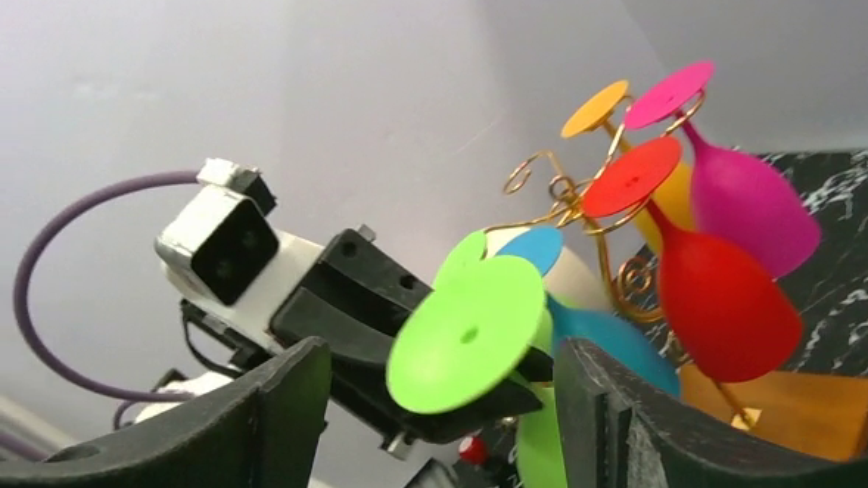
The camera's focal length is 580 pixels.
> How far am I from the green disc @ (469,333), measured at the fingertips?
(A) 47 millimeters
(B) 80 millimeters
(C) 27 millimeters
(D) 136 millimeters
B
